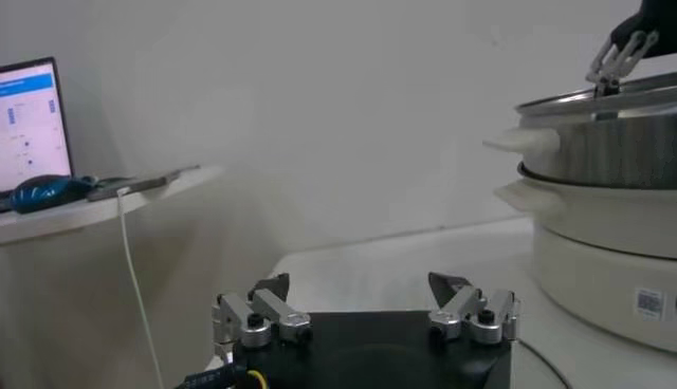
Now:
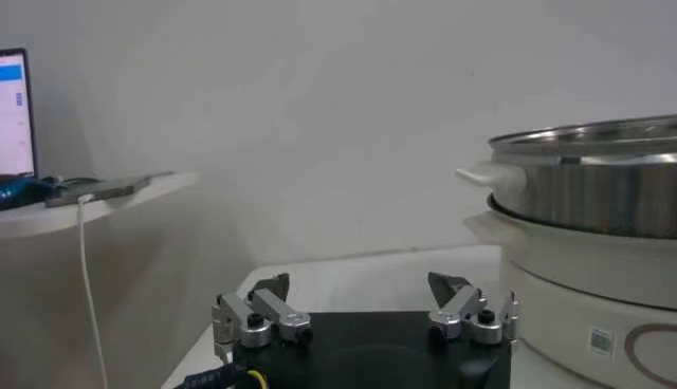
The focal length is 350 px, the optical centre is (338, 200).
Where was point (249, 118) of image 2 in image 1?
[268, 107]
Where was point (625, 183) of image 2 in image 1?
[669, 132]
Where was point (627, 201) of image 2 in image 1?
[673, 152]
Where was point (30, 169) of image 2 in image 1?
[67, 171]
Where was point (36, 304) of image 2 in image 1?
[83, 300]
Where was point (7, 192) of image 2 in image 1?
[52, 191]
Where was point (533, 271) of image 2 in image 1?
[570, 235]
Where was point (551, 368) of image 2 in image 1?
[594, 333]
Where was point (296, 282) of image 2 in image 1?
[326, 265]
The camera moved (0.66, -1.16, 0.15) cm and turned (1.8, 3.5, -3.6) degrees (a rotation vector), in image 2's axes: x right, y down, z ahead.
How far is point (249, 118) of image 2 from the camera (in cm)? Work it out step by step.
In image 1: (268, 107)
Lens distortion: small
Without the rotation = (268, 107) rotated by (-1.8, -3.5, 3.6) degrees = (252, 113)
Shift in y = 113 - 118 = -5 px, too small to triangulate
Estimated depth ~ 68.0 cm
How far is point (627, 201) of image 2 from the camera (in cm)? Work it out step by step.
In image 1: (673, 152)
Lens distortion: small
Without the rotation = (673, 152) rotated by (-1.8, -3.5, 3.6) degrees = (635, 185)
Shift in y = 185 - 201 = -16 px
Pixels from centre = 185 - 200 = -15 px
Depth = (focal length * move down - pixels from centre * move ahead) / shift = (350 * (-1.16) - (-15) * 0.15) / (-16) = (-406 - (-2.25)) / (-16) = -403.75 / (-16) = 25.2 cm
